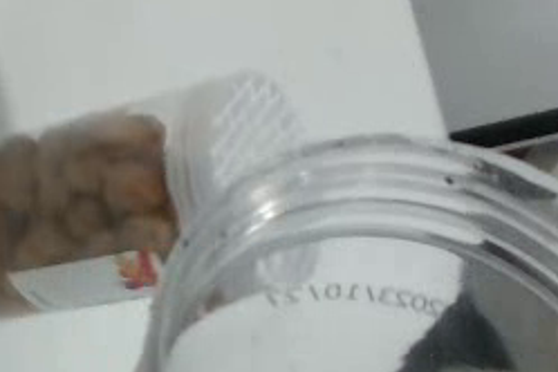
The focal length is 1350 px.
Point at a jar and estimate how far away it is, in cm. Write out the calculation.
Position in the image: (54, 220)
Edge pixels: (92, 114), (143, 293)
Size in the image = sqrt((143 - 92)**2 + (293 - 114)**2) = 186 px
Actual size ~ 6.1 cm
Depth = focal length * actual size / size in the image = 1350 * 6.1 / 186 = 44.3 cm
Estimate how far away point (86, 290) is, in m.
0.444
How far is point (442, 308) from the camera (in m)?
0.190
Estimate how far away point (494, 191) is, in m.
0.182
